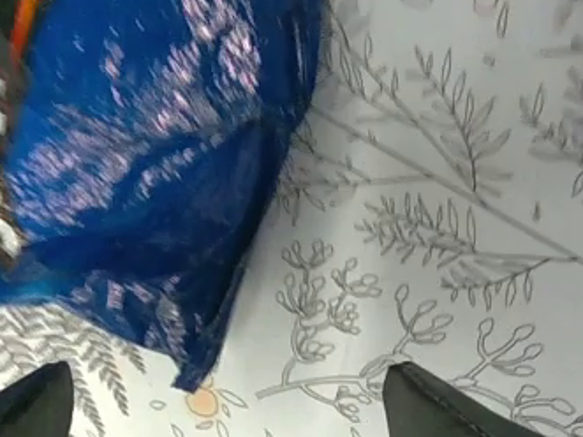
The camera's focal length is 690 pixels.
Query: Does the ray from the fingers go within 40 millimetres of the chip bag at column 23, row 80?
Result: nope
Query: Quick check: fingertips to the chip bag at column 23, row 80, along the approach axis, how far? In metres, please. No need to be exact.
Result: roughly 0.09 metres
